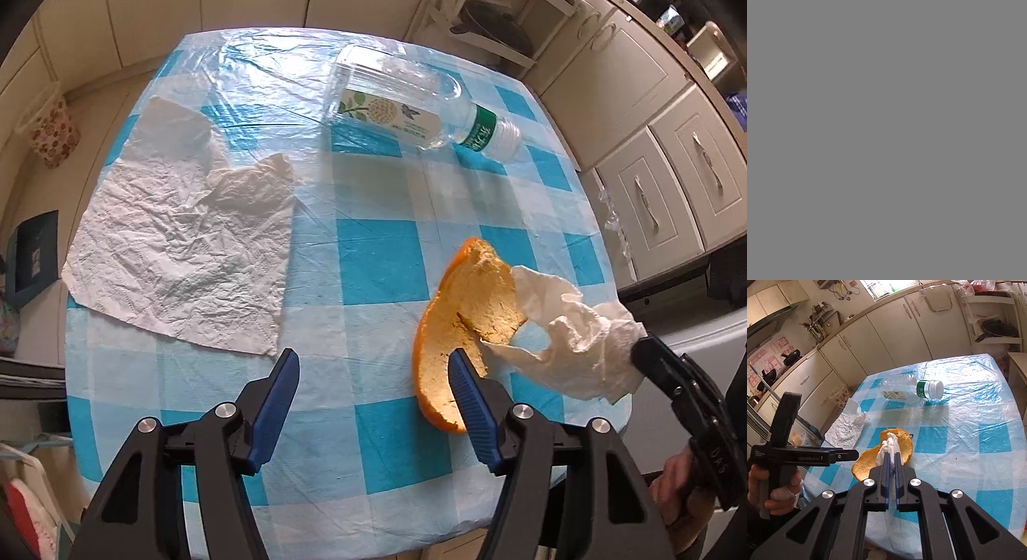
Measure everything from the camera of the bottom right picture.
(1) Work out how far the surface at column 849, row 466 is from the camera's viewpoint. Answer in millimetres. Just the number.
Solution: 272
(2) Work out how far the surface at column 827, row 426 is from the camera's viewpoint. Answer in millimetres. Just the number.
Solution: 1417
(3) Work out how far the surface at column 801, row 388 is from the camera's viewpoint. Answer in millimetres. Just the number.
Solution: 1130
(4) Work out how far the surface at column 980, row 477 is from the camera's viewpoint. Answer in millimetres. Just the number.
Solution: 135
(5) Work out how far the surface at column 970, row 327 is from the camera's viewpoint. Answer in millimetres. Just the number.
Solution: 636
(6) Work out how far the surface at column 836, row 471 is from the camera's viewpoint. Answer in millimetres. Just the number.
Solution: 278
